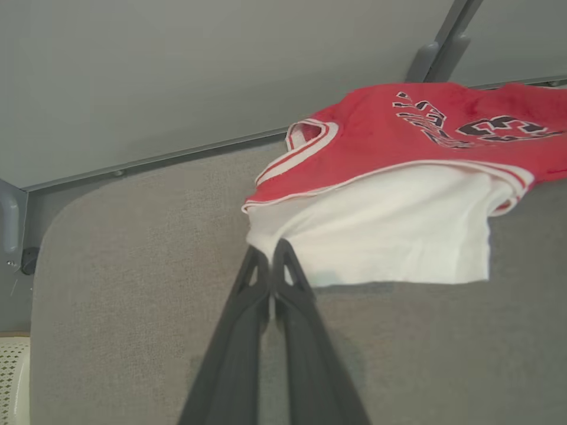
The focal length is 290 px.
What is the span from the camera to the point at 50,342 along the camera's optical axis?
0.25 m

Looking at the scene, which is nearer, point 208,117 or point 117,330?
point 117,330

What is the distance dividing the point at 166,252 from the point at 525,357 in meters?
0.35

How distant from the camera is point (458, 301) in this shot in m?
0.26

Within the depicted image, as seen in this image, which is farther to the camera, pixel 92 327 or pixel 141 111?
pixel 141 111

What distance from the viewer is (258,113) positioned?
61.5 cm

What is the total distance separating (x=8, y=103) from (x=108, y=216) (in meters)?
0.32

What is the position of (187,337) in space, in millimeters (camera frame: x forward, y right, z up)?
(252, -86, -113)

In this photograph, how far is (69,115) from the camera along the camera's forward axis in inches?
19.21

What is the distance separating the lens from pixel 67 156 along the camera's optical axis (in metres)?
0.57

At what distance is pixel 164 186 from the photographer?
0.32 metres

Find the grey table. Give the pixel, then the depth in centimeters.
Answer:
[137,283], 27.2 centimeters

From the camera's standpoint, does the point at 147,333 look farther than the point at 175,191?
No

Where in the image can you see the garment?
[432, 136]

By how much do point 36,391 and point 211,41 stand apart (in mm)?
488

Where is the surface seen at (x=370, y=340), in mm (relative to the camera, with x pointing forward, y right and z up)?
(250, 77, -113)

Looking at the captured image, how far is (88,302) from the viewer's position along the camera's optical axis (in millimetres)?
267

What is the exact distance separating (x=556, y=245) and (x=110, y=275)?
445 millimetres

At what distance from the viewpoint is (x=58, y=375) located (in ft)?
0.80
